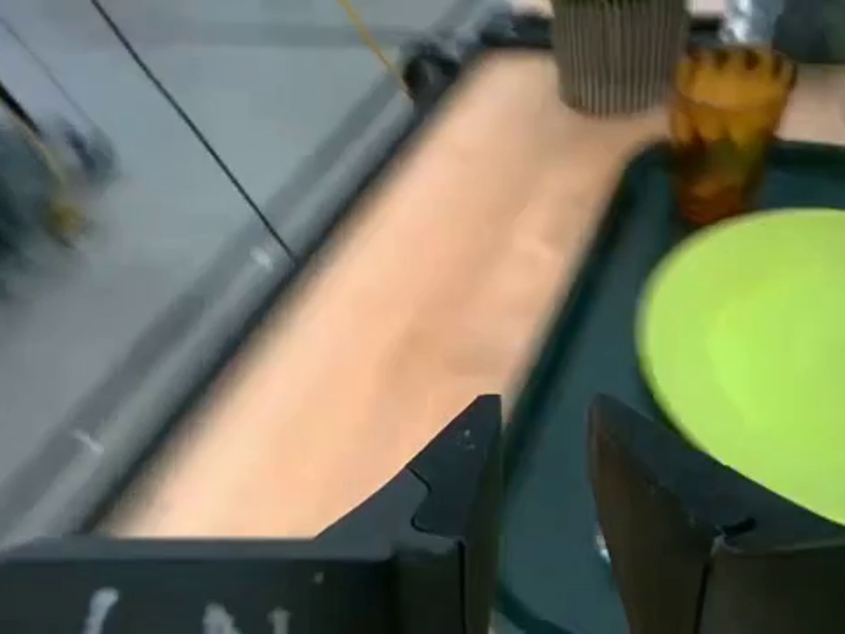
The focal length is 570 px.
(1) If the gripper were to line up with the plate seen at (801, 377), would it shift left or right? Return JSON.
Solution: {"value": "right"}
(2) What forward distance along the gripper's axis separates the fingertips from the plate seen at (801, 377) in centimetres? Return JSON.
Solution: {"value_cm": 24.2}
